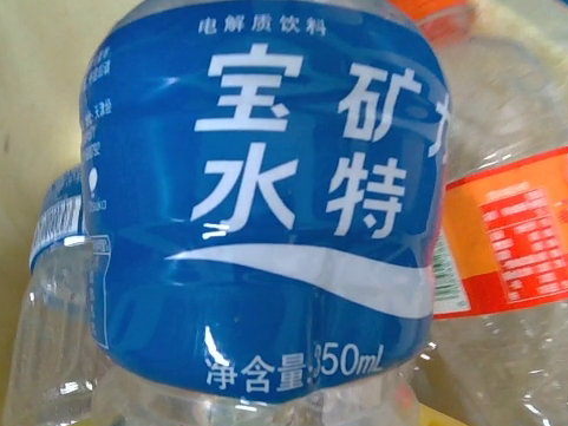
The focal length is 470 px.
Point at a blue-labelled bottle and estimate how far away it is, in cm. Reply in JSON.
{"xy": [262, 217], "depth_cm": 6.0}
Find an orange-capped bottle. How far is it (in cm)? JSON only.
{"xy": [528, 234], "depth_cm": 13.1}
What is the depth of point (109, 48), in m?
0.066
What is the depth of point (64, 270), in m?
0.160
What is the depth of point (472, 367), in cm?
14.7
